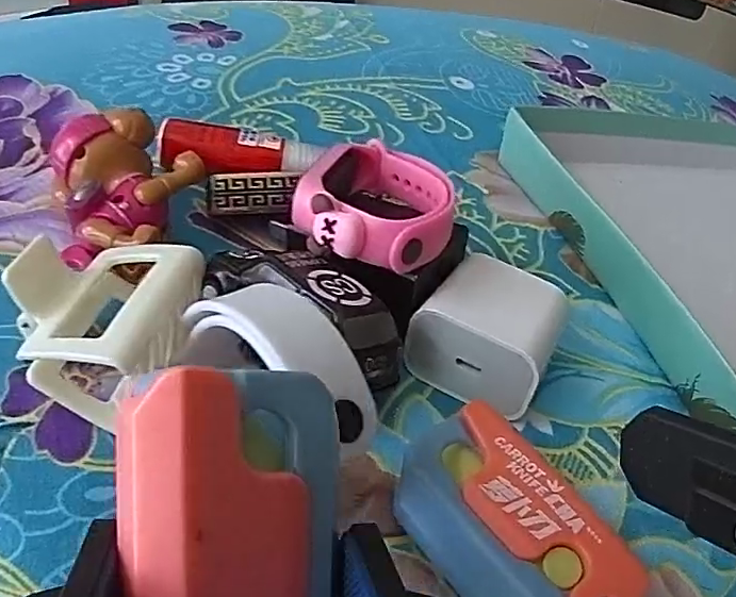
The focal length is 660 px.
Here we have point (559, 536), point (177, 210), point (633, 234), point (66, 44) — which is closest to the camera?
point (559, 536)

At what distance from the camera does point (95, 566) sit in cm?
9.2

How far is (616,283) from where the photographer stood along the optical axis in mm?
243

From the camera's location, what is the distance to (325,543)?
0.110 metres

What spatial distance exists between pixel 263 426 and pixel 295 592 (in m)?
0.030

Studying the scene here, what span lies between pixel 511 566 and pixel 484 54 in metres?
0.367

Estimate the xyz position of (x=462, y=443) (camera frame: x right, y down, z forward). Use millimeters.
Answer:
(25, 36, 162)

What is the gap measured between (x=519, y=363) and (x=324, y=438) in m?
0.087

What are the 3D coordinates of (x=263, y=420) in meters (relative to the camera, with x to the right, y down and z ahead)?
(-0.017, 0.021, 0.108)

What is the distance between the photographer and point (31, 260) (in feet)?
0.539

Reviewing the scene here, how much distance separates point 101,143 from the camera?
0.216 metres

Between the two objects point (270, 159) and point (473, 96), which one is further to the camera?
point (473, 96)

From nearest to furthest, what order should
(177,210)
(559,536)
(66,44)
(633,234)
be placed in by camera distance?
(559,536) < (177,210) < (633,234) < (66,44)

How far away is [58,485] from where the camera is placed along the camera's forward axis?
0.481ft

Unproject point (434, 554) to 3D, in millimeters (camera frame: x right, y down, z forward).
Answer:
(18, 60, 148)

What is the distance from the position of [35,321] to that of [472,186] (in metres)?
0.202

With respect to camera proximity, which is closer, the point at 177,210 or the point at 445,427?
the point at 445,427

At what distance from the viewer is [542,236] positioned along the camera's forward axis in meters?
0.277

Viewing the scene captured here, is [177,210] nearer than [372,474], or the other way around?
[372,474]

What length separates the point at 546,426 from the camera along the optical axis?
0.643ft

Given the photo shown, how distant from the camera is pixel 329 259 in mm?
196

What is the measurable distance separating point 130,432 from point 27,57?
332mm
